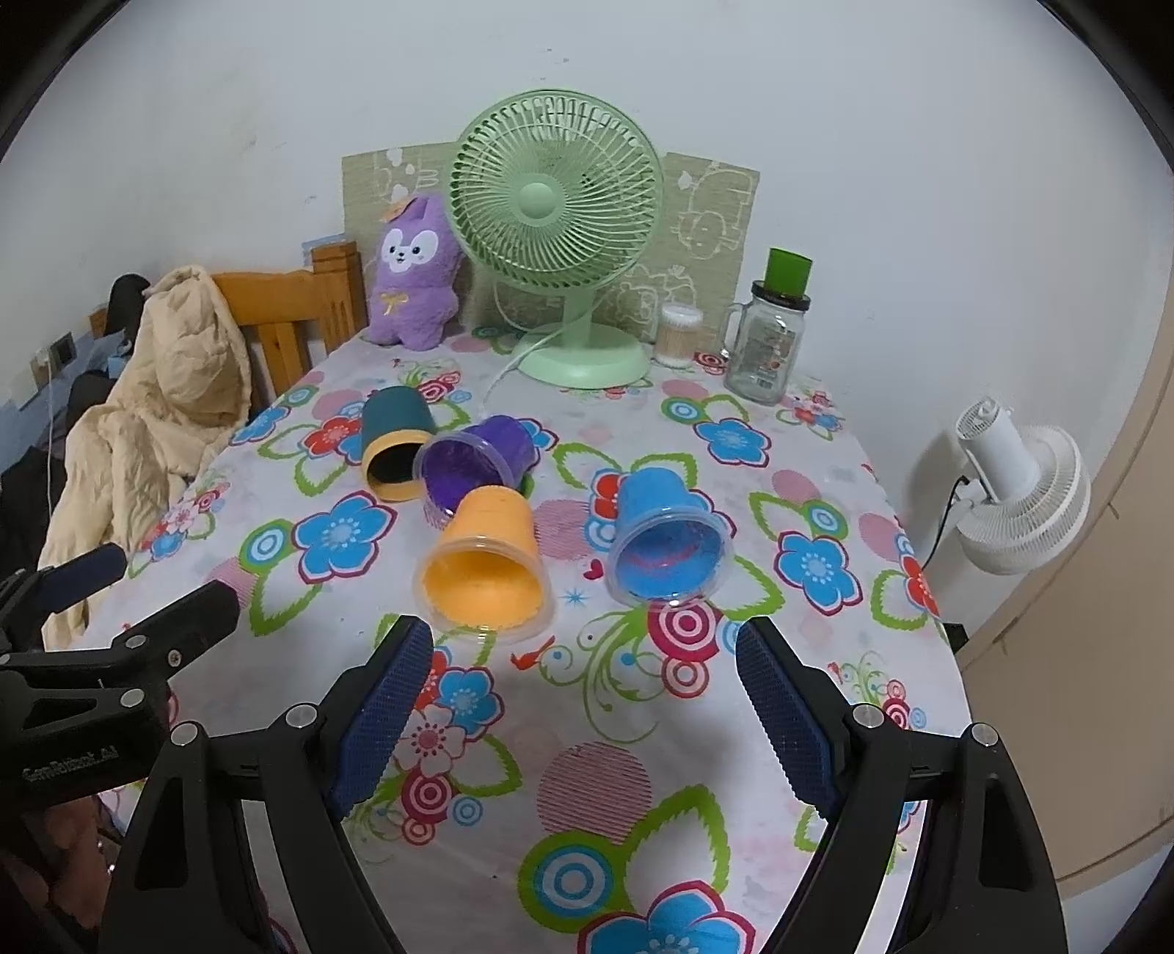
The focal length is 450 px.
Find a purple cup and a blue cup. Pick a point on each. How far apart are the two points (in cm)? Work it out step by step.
Purple cup: pixel (495, 452), depth ≈ 29.2 cm
Blue cup: pixel (670, 548), depth ≈ 32.3 cm
Gap in the image plane ≈ 13.7 cm
Depth gap = 32.3 - 29.2 = 3.1 cm
Total distance = sqrt(gap in the image plane^2 + depth gap^2) = sqrt(13.7^2 + 3.1^2) = 14.0 cm
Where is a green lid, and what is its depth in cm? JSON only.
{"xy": [789, 269], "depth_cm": 42.2}
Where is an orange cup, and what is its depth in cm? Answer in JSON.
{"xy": [483, 577], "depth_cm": 27.5}
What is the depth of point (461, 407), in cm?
46.1
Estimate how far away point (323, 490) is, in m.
0.351
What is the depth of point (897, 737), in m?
0.061
